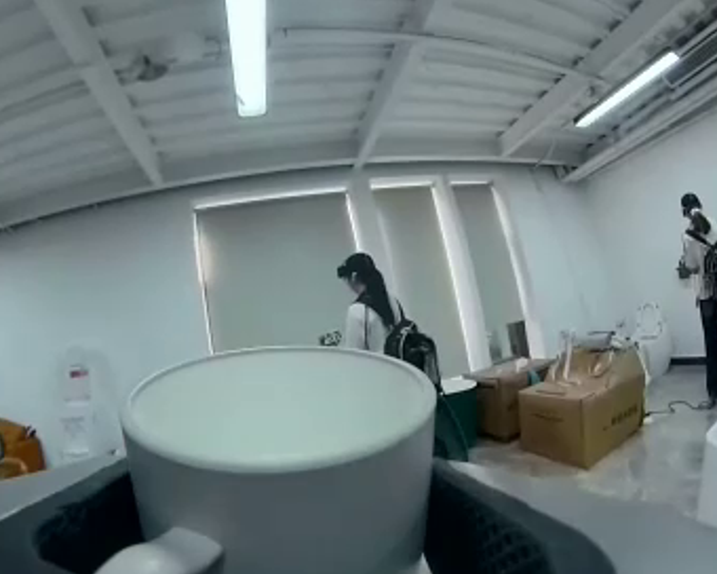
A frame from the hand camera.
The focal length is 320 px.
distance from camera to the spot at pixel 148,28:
5 feet.
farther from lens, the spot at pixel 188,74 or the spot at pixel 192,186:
The spot at pixel 192,186.
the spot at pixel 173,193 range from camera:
11 feet.
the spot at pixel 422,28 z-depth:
7 feet.
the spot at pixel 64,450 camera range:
7 feet.
